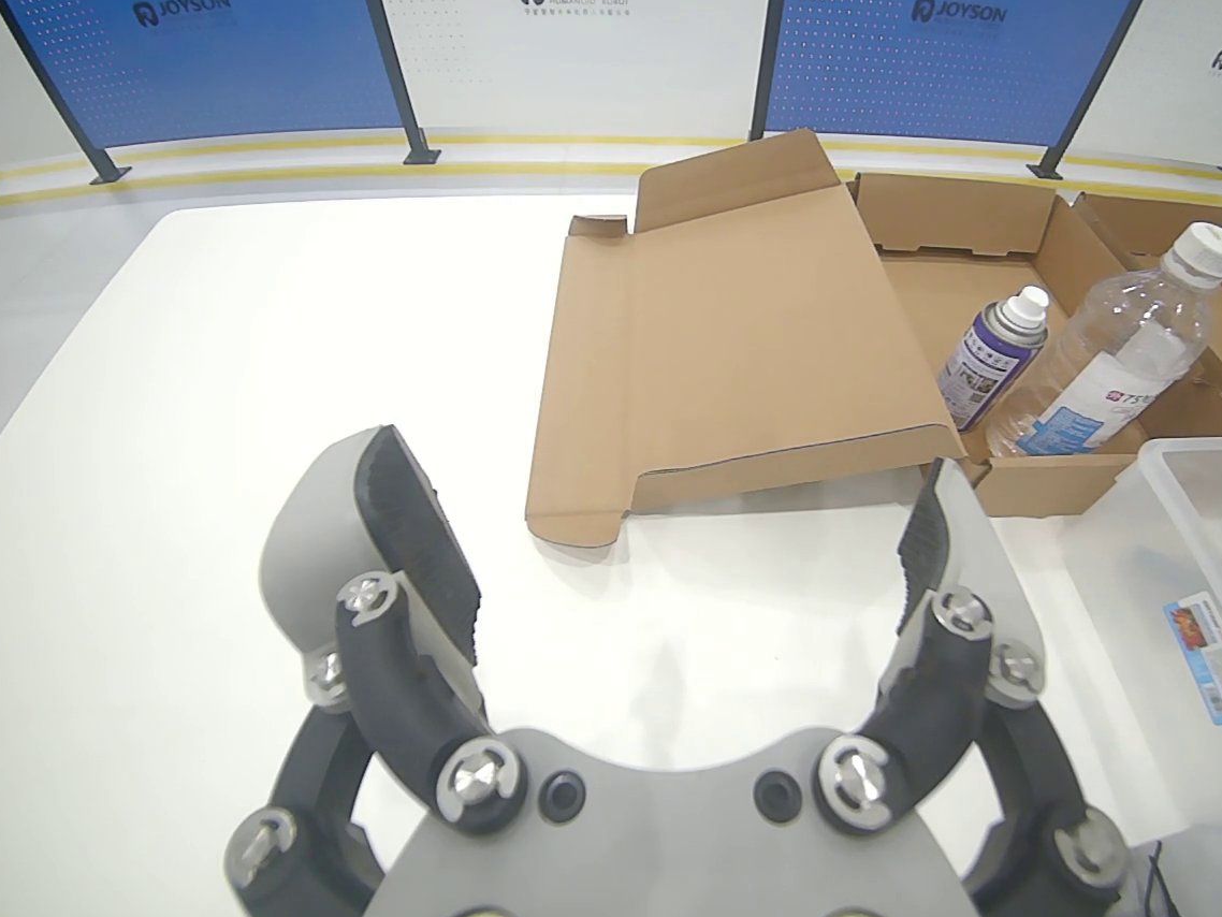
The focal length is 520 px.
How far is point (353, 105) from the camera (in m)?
2.026
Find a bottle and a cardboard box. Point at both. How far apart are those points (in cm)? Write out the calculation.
Bottle: at (1139, 330), depth ~ 27.0 cm
Cardboard box: at (735, 346), depth ~ 38.2 cm
Difference across the image ~ 21.0 cm
Depth difference = 38.2 - 27.0 = 11.2 cm
Total distance = sqrt(difference across the image**2 + depth difference**2) = sqrt(21.0**2 + 11.2**2) = 23.8 cm
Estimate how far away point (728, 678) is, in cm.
28.0
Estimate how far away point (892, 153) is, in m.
2.297
